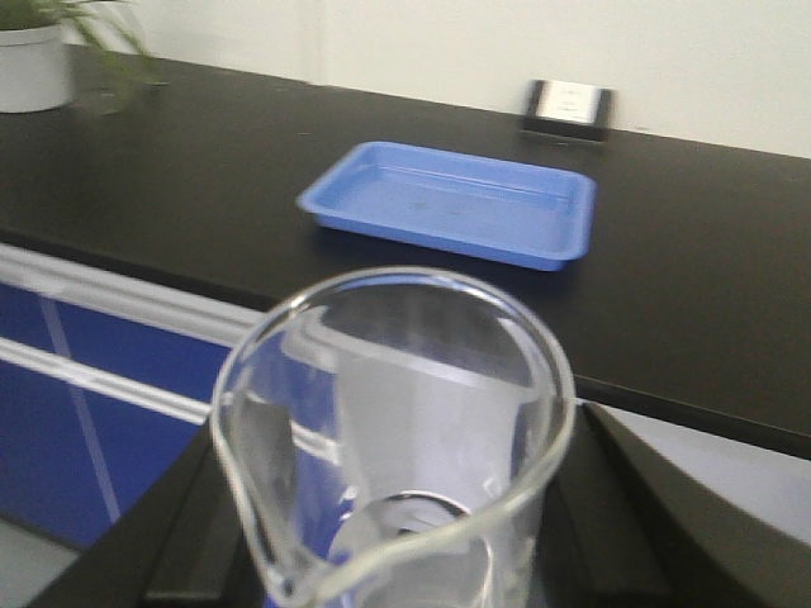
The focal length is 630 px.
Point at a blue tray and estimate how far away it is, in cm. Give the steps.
Position in the image: (516, 214)
Edges: (321, 177), (589, 227)
Span in pixels = √((589 − 321)² + (227 − 177)²) = 273 px
Real span ≈ 33.3 cm
Depth = focal length × real span / span in pixels = 630 × 33.3 / 273 = 76.8 cm
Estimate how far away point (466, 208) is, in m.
0.820
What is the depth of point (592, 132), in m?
1.086
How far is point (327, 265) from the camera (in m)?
0.668
